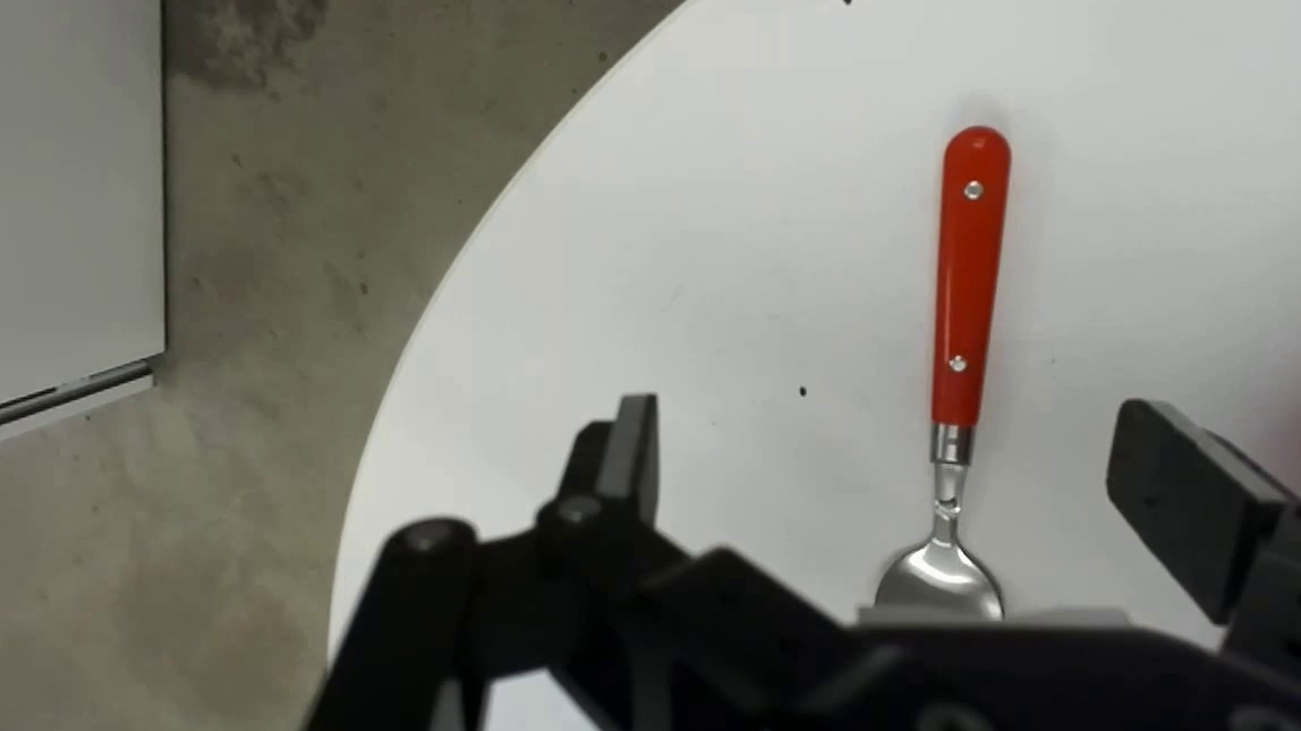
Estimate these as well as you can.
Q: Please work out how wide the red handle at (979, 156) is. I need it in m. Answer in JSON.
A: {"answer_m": 0.016}
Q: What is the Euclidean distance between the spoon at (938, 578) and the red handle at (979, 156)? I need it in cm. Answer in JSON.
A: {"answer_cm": 13.8}
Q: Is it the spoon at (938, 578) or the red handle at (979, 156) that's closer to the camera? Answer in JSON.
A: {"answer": "red handle"}
